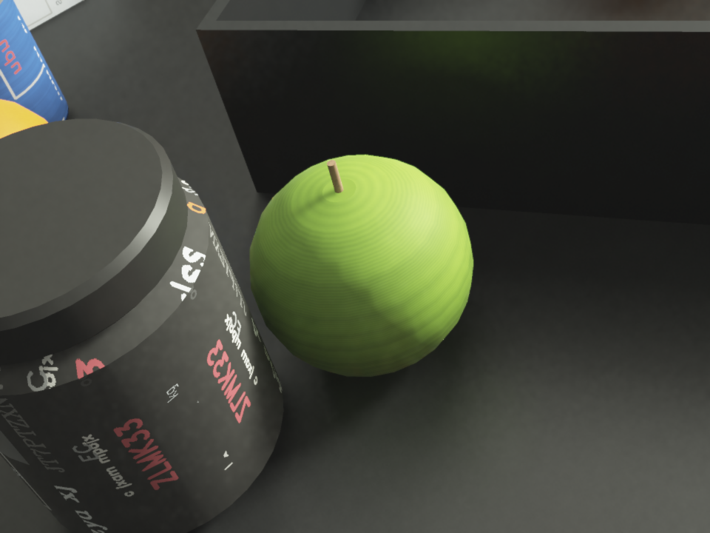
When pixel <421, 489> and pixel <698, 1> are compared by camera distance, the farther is pixel <698, 1>.
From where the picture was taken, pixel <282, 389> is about 30.1 cm away.
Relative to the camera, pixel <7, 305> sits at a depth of 20.4 cm.
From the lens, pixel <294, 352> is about 27.7 cm away.
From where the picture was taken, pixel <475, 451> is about 27.1 cm away.
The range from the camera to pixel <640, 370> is 27.8 cm.
